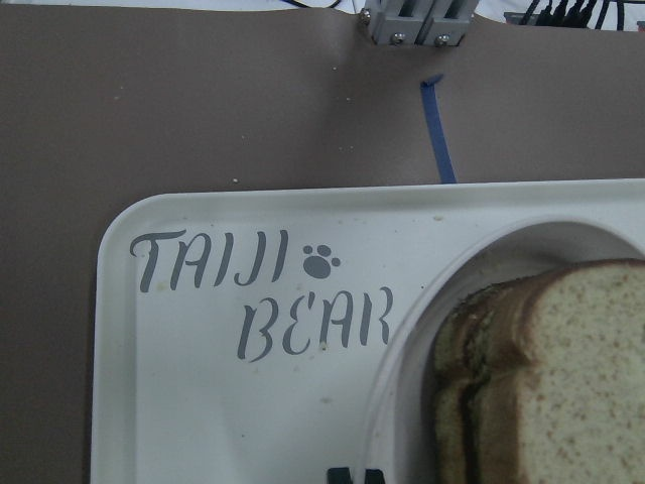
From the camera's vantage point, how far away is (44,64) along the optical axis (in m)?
0.27

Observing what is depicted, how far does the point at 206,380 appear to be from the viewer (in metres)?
0.22

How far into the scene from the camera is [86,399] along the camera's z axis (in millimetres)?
210

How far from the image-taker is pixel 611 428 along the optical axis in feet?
0.48

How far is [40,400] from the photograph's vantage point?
0.21 m

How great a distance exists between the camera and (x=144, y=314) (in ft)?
0.74

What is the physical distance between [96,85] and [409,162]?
191 millimetres

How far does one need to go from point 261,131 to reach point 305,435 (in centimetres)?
17.0

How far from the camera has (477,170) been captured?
29.9cm

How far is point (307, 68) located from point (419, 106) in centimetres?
7.8

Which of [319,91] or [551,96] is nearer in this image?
[319,91]

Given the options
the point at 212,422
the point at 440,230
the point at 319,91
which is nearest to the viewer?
the point at 212,422

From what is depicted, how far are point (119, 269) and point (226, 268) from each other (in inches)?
2.02

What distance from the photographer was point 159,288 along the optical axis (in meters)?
0.23

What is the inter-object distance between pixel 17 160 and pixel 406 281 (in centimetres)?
21.7

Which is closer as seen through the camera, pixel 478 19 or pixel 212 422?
pixel 212 422

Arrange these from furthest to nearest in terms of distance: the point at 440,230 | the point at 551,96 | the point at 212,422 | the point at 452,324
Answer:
1. the point at 551,96
2. the point at 440,230
3. the point at 212,422
4. the point at 452,324

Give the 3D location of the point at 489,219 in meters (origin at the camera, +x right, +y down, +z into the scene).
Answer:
(0.101, -0.015, 0.285)

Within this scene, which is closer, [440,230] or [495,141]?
[440,230]

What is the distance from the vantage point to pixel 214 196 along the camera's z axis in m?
0.25

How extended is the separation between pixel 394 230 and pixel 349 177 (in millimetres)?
42

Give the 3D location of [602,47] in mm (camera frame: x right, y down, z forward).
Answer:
(220, -155, 368)

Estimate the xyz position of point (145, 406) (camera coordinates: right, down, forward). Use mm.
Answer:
(-80, 73, 212)
